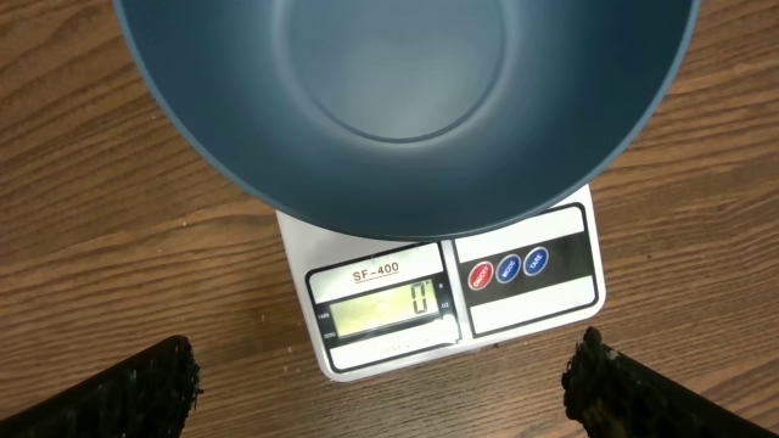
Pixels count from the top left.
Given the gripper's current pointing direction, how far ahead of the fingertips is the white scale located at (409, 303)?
8.8 centimeters
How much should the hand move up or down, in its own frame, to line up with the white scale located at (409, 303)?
5.2 centimeters down
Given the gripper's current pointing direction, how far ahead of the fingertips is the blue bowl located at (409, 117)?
11.1 centimeters
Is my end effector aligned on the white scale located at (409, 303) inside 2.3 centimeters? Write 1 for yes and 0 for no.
0
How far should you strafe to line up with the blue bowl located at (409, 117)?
0.9 centimeters right
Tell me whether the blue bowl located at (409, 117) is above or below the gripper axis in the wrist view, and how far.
3.5 centimeters up
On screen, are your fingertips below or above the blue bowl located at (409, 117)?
below
